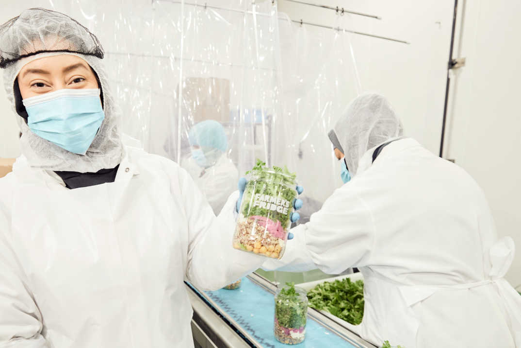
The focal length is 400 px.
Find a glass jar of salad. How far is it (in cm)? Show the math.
Location: (266, 211)
Opposite edges: (257, 253), (275, 167)
Span in the image = √((275 - 257)² + (253 - 167)²) = 88 px
True span ≈ 15.1 cm
Depth = focal length · true span / span in the image = 400 · 15.1 / 88 = 68.6 cm
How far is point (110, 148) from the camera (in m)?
0.83
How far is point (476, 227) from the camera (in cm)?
103.9
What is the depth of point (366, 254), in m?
1.07
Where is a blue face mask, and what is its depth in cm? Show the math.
Location: (67, 117)
Opposite edges: (27, 113), (102, 121)
Span in the image = √((102 - 27)² + (121 - 113)²) = 75 px
True span ≈ 14.7 cm
Depth = focal length · true span / span in the image = 400 · 14.7 / 75 = 78.4 cm
